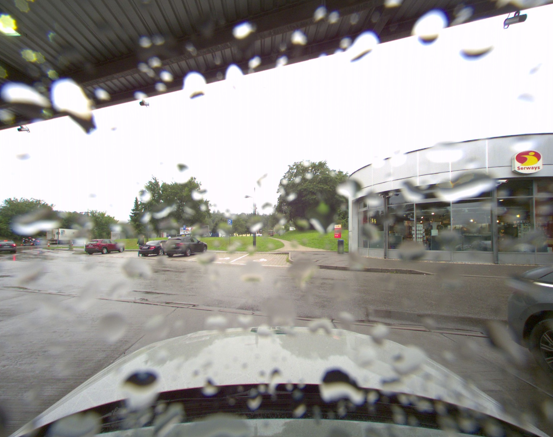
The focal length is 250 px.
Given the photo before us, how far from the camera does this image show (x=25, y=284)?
7.88 metres

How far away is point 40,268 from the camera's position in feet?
40.7

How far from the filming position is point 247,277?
8.91m

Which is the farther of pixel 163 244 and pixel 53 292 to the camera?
pixel 163 244

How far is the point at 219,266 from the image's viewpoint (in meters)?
12.4

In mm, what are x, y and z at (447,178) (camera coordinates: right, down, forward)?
(7831, -1770, 11839)

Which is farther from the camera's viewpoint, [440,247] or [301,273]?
[440,247]

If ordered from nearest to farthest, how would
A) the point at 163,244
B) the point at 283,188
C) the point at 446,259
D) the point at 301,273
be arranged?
the point at 301,273 → the point at 446,259 → the point at 163,244 → the point at 283,188

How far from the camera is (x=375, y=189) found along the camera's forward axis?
47.4 feet

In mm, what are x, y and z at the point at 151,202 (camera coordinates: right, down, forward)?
(-25924, -3249, 50614)

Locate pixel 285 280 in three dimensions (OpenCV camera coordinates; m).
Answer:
(0.27, 2.04, 8.12)

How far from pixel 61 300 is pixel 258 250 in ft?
57.1

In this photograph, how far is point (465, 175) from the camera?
11.5 metres

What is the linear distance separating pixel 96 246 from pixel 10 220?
4602cm

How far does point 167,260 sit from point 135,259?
123 inches

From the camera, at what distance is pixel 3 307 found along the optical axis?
16.8 ft

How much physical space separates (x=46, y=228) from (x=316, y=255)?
7361 centimetres

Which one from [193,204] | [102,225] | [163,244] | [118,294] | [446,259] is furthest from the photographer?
[102,225]

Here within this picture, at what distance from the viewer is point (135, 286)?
7.49 m

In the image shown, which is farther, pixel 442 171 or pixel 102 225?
pixel 102 225

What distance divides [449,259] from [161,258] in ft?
60.2

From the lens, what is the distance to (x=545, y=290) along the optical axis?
8.74ft

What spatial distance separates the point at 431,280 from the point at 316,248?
14.2 metres
